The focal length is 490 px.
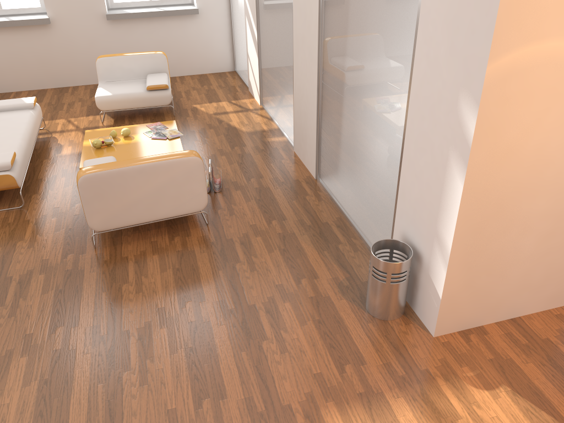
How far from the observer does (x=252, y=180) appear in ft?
15.4

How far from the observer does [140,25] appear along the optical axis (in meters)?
7.31

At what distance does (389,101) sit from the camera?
9.95 ft

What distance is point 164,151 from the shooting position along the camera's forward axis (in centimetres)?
496

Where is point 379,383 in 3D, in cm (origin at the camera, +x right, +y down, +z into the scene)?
(53, 93, 265)

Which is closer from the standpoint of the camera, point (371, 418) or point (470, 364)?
point (371, 418)

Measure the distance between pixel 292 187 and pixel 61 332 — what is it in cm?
234

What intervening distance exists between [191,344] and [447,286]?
1523 mm

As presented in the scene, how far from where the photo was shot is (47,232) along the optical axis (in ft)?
13.1

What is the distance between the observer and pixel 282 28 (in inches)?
199

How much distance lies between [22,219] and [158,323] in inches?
75.5

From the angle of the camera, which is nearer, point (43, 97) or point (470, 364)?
point (470, 364)

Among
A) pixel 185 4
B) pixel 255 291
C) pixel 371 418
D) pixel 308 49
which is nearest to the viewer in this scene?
pixel 371 418

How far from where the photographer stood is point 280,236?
153 inches

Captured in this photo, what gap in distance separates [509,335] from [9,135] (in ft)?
15.6

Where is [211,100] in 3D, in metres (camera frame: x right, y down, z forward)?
(-0.98, -1.54, 6.77)

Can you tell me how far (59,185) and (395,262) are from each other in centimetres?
332

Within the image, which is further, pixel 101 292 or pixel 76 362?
pixel 101 292

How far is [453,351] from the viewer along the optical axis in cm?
283

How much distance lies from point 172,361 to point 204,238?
4.09 ft

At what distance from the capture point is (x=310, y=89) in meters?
4.42

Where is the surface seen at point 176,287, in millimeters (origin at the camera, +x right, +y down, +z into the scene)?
(-726, 525, 3362)

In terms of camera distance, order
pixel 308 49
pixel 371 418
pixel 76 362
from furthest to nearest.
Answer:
pixel 308 49 → pixel 76 362 → pixel 371 418
